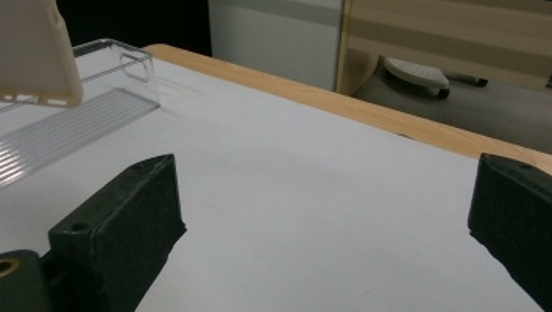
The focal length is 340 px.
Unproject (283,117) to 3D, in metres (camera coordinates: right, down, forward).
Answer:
(0.010, -0.051, 0.446)

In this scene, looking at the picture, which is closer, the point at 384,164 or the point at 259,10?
the point at 384,164

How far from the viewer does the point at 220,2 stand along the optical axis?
1718 mm

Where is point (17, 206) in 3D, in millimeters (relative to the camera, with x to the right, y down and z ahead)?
(-235, 46, 323)

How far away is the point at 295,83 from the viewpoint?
57.6 cm

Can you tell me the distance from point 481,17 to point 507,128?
2.092 ft

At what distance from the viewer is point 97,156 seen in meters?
0.383

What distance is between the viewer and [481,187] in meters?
0.080

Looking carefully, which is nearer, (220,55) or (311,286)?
(311,286)

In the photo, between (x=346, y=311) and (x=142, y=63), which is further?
(x=142, y=63)

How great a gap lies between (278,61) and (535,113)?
1.330m

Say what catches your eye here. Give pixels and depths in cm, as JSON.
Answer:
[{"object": "case", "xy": [16, 31], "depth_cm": 21.9}]

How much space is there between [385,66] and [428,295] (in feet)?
6.125

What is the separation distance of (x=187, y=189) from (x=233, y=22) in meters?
1.584

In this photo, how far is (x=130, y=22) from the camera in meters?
1.422

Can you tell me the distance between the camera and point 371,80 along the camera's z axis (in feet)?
6.338

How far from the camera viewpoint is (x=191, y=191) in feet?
1.110

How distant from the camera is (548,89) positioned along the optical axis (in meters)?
1.142
